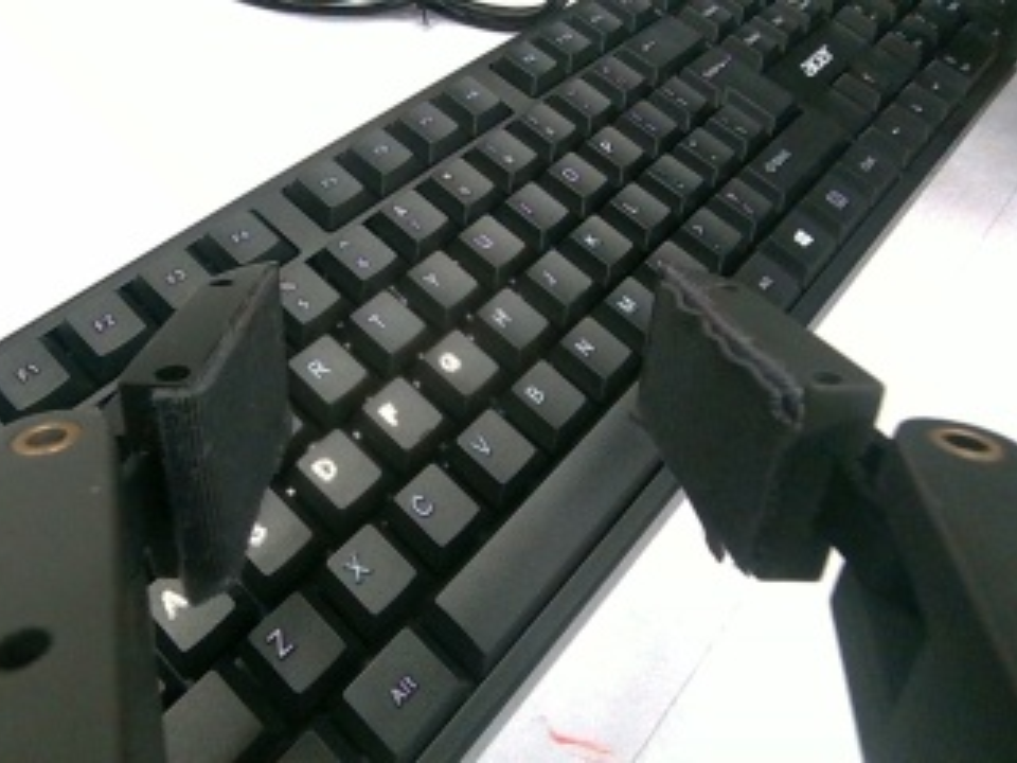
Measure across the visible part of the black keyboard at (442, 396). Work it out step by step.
Actual size ≈ 12.9 cm
Edge pixels: (303, 163), (573, 616)
Size in pixels = √((573 − 303)² + (616 − 163)²) = 527 px
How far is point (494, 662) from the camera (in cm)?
13.1
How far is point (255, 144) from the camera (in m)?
0.214
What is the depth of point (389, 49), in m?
0.249
